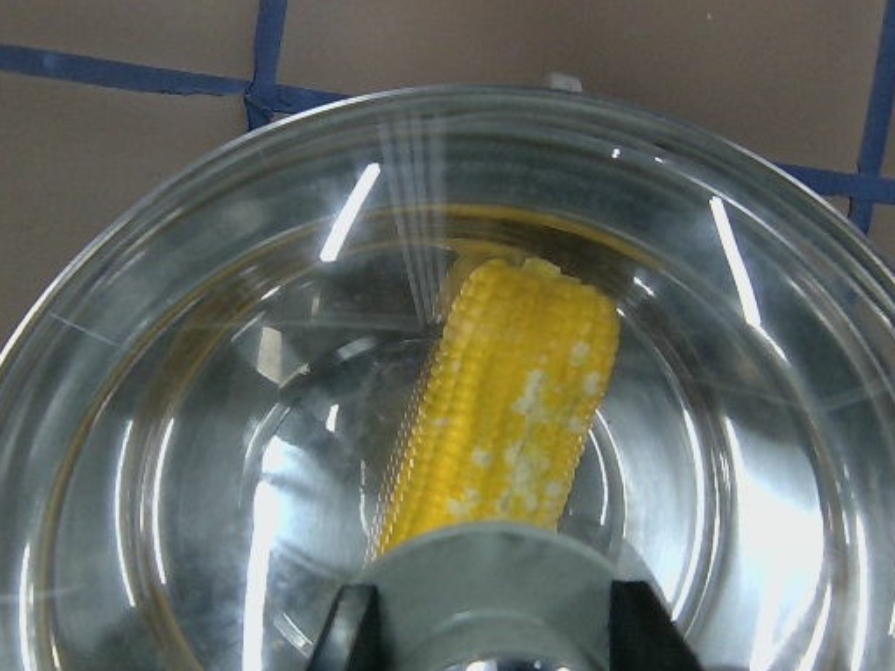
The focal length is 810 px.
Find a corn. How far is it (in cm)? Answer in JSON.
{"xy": [519, 375], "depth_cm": 22.9}
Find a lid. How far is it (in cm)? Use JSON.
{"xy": [172, 456], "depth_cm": 24.8}
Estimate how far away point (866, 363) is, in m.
0.196
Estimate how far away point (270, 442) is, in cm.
27.7
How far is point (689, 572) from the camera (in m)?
0.276
